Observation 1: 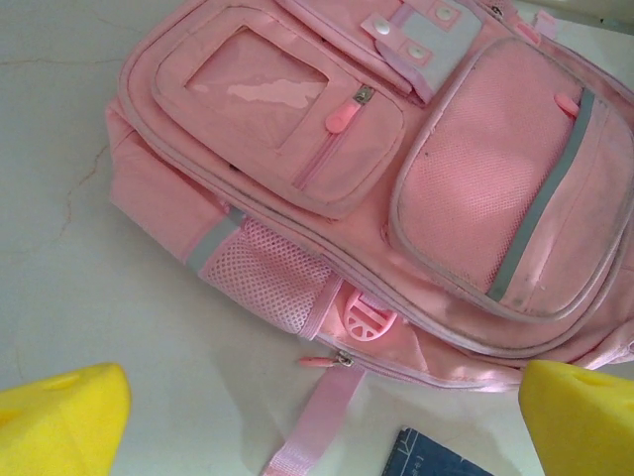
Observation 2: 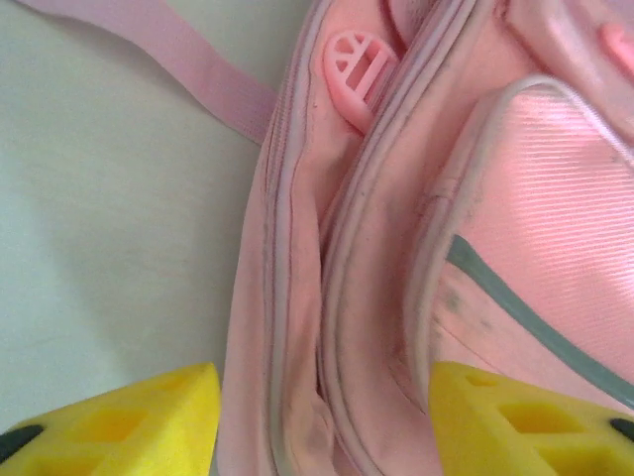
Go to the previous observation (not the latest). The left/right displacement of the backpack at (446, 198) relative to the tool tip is 0.082 m right.
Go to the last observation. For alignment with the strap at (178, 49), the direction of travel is left.
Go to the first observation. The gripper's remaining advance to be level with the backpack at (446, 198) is 0.175 m.
